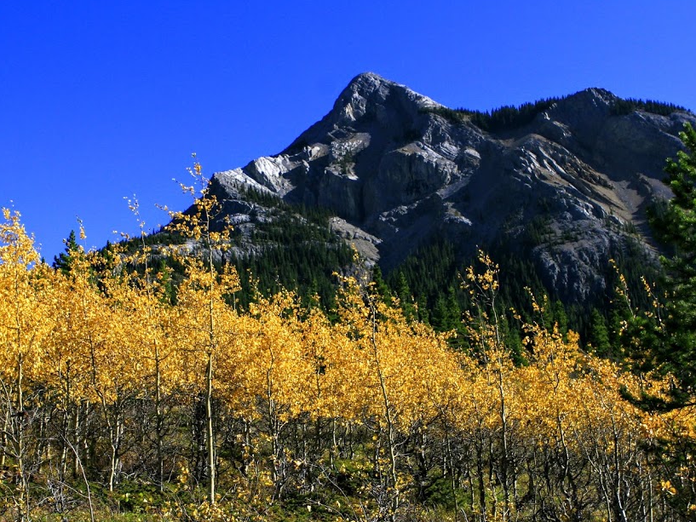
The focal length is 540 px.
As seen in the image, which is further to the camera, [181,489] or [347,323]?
[347,323]

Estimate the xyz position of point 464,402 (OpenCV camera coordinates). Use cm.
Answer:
(534, 650, 2484)

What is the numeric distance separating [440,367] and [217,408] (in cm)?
1056

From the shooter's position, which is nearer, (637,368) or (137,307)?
(637,368)

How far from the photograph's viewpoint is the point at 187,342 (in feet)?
64.6

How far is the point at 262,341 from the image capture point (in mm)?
20954

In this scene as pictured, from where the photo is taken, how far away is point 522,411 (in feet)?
78.8

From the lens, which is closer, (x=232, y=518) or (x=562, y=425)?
(x=232, y=518)

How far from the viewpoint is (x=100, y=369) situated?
62.1 ft

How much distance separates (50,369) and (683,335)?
1975cm

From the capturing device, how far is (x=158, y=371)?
1884 centimetres

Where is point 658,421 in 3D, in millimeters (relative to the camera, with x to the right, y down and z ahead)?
(9572, 4981, 16906)

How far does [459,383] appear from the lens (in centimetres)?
2543

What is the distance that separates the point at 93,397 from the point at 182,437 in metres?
13.3

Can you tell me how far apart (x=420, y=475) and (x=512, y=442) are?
187 inches

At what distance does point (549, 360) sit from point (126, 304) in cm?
1760

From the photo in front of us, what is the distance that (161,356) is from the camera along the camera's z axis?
2025cm

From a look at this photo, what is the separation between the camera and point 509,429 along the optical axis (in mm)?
25391

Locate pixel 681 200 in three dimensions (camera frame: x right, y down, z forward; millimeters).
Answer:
(10340, -1874, 16912)

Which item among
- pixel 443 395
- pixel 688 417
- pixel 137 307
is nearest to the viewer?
pixel 688 417

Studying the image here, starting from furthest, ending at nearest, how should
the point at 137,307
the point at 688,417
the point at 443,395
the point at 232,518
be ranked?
1. the point at 443,395
2. the point at 137,307
3. the point at 688,417
4. the point at 232,518

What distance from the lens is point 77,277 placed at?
67.4 feet

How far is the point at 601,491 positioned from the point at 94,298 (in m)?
21.0
